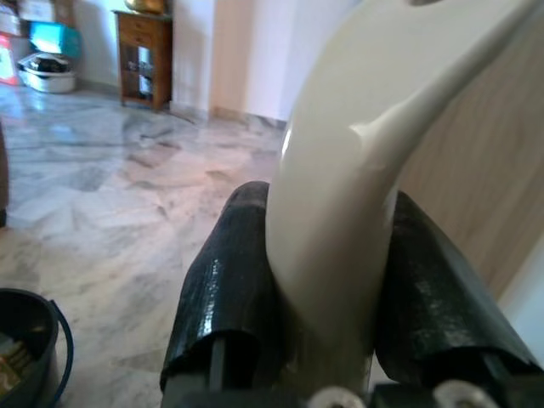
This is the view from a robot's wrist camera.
> does the point at (482, 25) exceed 6 in in distance from the camera
True or false?
false
> does the point at (502, 159) exceed 10 in in distance from the camera
True or false?
true
> does the point at (303, 376) exceed 1.5 in in distance from the camera
True or false?
true
> does the point at (29, 342) exceed 12 in in distance from the camera
True or false?
true
> does the point at (477, 243) exceed 20 in in distance from the camera
True or false?
true
> does the point at (520, 302) exceed 20 in in distance from the camera
True or false?
true
> Give me the depth of the point at (366, 304). Answer in a sentence.
It's 2.6 in away.
